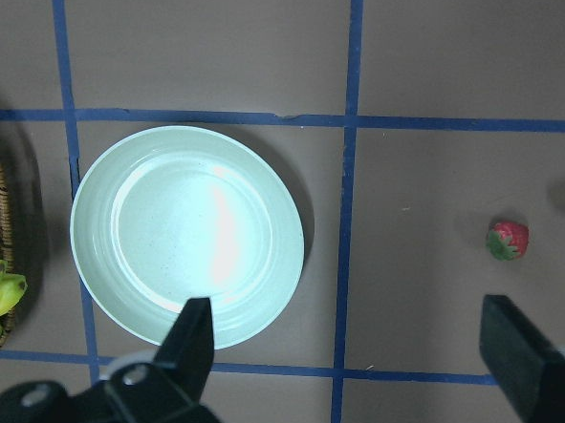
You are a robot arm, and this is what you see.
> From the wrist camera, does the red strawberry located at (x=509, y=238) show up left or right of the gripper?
Right
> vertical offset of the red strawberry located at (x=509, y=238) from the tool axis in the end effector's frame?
Down 0.034 meters
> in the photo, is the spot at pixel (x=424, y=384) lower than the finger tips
Yes
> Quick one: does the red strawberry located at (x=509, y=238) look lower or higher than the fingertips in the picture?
Higher
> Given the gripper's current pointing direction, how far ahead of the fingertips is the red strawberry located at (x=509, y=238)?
0.202 meters
